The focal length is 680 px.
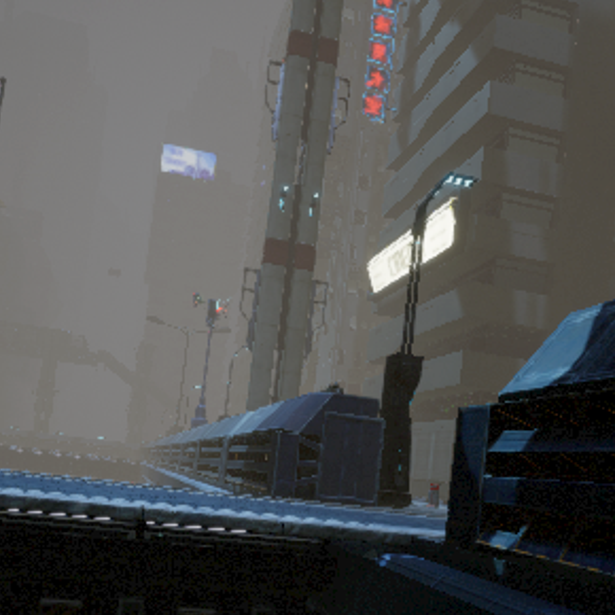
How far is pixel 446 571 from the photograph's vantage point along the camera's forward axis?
5.06m

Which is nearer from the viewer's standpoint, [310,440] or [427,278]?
[310,440]

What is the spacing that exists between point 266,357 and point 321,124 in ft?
33.9

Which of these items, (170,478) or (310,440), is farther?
(170,478)

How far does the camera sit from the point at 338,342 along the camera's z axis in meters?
57.1

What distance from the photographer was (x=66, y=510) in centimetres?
533

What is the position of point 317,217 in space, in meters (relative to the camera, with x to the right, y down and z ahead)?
(0.31, -3.47, 30.23)

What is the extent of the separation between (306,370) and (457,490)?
59.2m

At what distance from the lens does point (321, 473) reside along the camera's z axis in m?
12.0

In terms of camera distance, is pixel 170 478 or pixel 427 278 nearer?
pixel 170 478

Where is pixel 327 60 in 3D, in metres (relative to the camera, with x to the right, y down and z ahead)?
(0.72, -10.08, 31.81)

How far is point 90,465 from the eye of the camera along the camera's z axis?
57.7 m

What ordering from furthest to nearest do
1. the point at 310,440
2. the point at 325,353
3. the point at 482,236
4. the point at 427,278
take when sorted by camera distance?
the point at 325,353
the point at 427,278
the point at 482,236
the point at 310,440

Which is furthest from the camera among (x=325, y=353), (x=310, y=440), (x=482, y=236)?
(x=325, y=353)

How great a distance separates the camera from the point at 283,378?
28.4 meters

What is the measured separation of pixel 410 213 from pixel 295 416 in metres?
28.1

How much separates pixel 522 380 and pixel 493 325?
26594mm

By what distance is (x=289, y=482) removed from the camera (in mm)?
11781

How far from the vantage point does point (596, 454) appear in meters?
4.37

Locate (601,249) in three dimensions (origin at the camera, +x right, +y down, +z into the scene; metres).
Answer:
(13.24, -2.22, 32.84)

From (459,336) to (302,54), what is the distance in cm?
1430

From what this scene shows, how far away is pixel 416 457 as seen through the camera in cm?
3189

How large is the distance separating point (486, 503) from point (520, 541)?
1.89 feet
